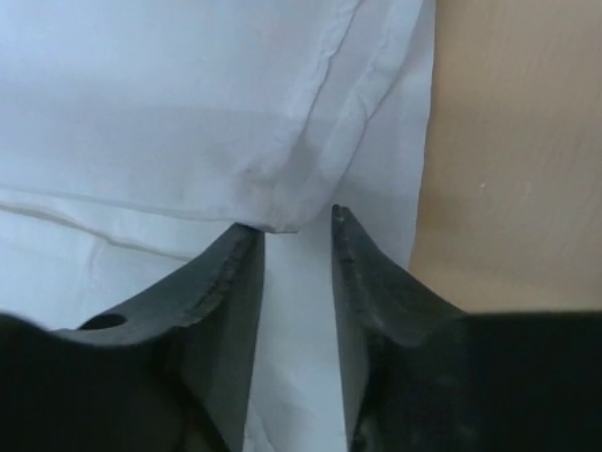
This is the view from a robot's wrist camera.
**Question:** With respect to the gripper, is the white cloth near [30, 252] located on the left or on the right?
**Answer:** The side of the gripper that the white cloth near [30, 252] is on is the left.

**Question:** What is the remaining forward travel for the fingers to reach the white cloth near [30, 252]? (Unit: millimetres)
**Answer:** The along-axis distance from the fingertips to the white cloth near [30, 252] works out to 17 mm.

